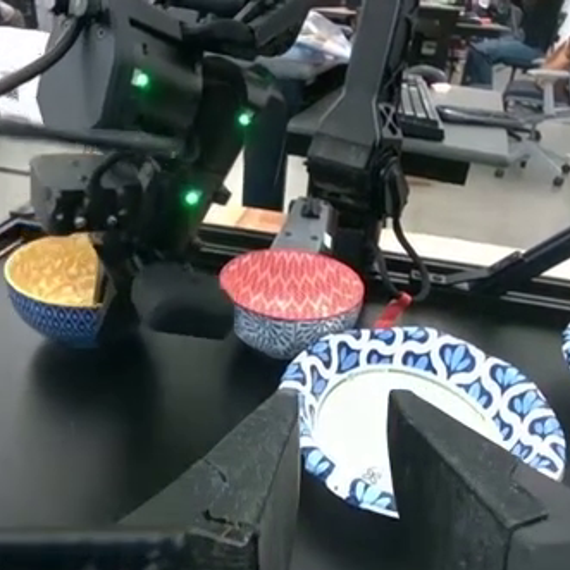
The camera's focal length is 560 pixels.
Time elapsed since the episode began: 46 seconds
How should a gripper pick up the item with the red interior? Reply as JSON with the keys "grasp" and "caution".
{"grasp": "pinch the rim with one finger inside and one outside", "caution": "grip gently and keep it level"}
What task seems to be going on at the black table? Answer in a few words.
Robot arms handling tableware
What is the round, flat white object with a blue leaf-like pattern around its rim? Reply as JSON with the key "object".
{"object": "plate"}
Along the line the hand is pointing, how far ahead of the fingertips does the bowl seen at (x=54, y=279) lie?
About 0.359 metres.
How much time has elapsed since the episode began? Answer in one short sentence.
46 seconds have elapsed since the episode began.
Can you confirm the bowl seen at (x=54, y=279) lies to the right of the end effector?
No.
